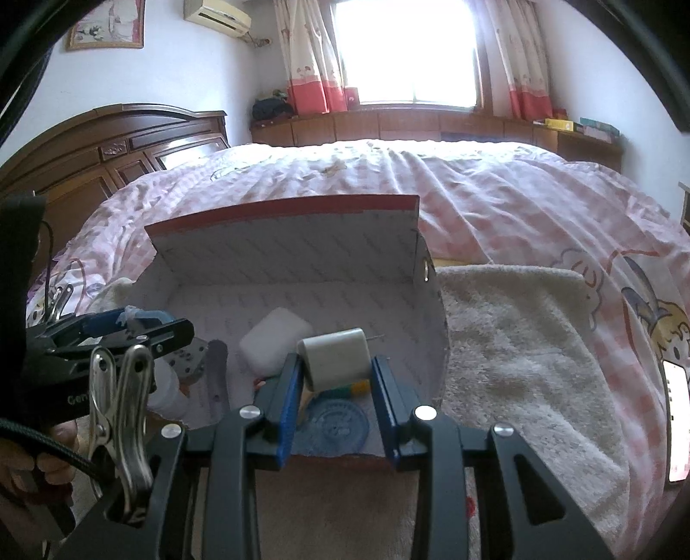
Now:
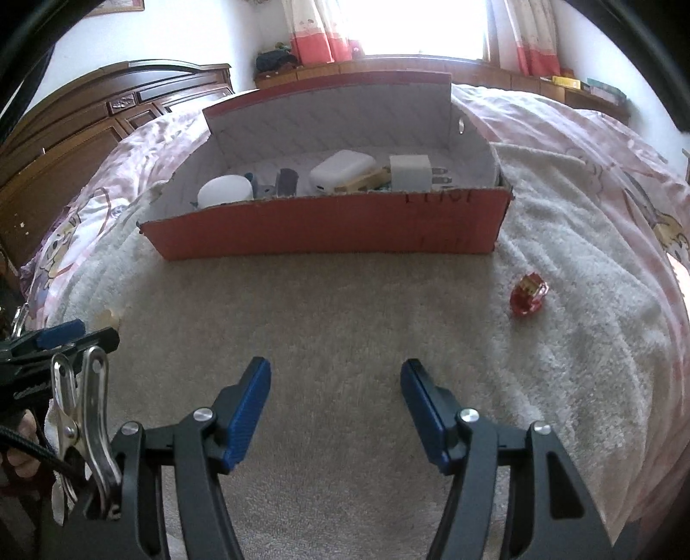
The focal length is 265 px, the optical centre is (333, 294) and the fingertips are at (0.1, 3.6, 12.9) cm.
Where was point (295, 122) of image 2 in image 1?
[237, 252]
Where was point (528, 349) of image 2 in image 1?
out of view
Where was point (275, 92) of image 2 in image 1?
[213, 218]
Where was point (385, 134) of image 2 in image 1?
[338, 268]
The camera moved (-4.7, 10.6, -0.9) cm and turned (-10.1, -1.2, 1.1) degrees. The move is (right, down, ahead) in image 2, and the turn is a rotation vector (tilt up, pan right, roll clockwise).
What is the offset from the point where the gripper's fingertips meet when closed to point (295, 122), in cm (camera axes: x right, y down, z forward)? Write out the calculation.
Same point in image 1: (237, 252)
Lens distortion: too large to triangulate
Estimated depth ≈ 24.2 cm
Right of the camera ≈ -4.2 cm
Down from the camera ≈ -18.7 cm
From the fingertips = (right, down, depth) - fingertips = (-4.2, -18.7, 24.2) - (0.1, 3.6, 12.9) = (-4.3, -22.3, 11.3) cm
Between the fingers? no
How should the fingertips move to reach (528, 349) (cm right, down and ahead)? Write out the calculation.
Same point in image 1: out of view, so can't triangulate
Estimated depth ≈ 11.3 cm
Right of the camera ≈ 10.6 cm
Down from the camera ≈ 3.0 cm
From the fingertips = (right, down, depth) - fingertips = (10.6, 3.0, 11.3) - (0.1, 3.6, 12.9) = (10.5, -0.6, -1.6) cm
Between the fingers? no
